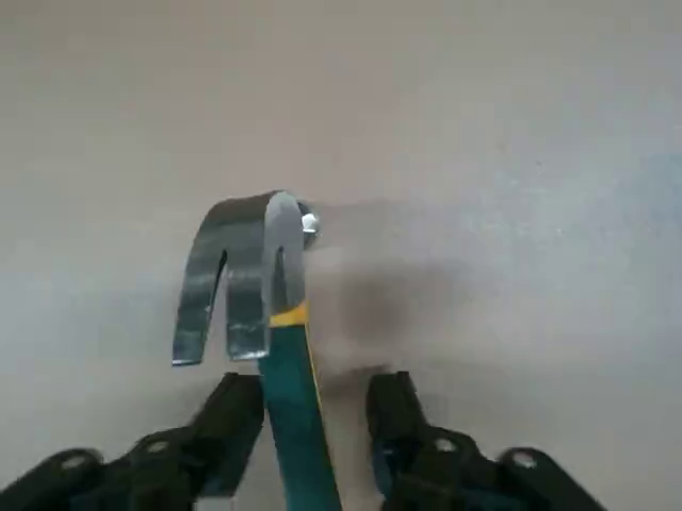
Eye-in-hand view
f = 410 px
In this picture, how far from the camera is pixel (221,114)?
(1) 11 cm (2) 19 cm
Answer: (2)
In this image, is pixel (92,183) over 30 cm away from the camera?
(1) Yes (2) No
Answer: (2)
Depth of pixel (117,244) from the viewer?
(1) 20 cm (2) 4 cm (3) 11 cm (4) 7 cm
Answer: (1)
